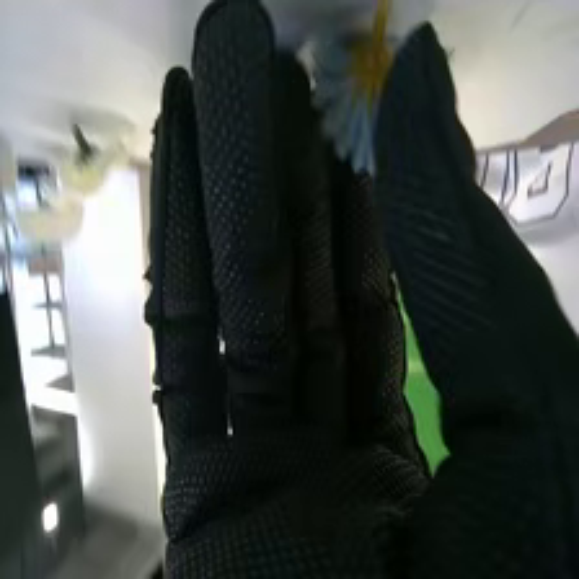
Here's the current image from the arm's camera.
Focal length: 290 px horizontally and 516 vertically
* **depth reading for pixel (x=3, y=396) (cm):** 70
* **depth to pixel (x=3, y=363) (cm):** 71
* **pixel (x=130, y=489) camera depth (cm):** 265
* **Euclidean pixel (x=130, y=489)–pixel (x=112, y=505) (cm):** 24
